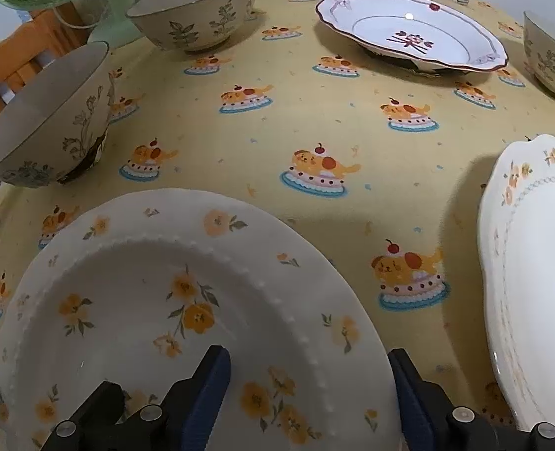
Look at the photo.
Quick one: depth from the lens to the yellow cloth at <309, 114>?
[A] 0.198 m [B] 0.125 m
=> [A]
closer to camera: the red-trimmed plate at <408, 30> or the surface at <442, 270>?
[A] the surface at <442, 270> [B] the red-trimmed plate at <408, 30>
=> [A]
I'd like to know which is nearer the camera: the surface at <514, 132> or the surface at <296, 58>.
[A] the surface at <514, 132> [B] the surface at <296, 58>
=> [A]
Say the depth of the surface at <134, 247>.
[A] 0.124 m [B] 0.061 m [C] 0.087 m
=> [A]
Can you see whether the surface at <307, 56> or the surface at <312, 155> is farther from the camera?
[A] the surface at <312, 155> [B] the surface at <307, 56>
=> [B]
